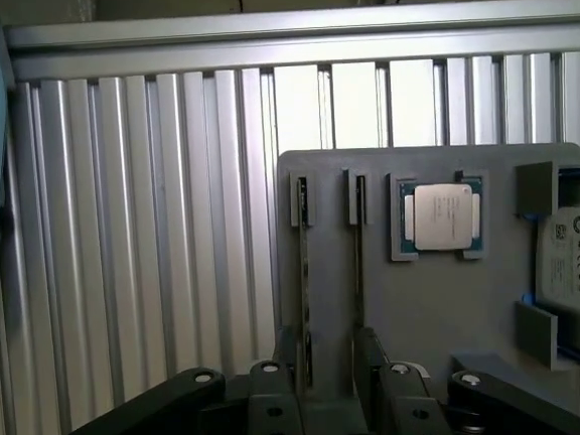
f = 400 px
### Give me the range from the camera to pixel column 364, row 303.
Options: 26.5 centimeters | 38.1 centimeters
26.5 centimeters

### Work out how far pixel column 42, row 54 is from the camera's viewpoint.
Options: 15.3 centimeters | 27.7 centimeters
27.7 centimeters

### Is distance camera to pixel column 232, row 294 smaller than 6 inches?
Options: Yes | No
No

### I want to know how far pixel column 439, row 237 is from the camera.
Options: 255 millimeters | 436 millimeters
255 millimeters

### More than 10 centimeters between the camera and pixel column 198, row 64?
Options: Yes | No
Yes

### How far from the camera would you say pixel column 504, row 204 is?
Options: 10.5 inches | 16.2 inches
10.5 inches

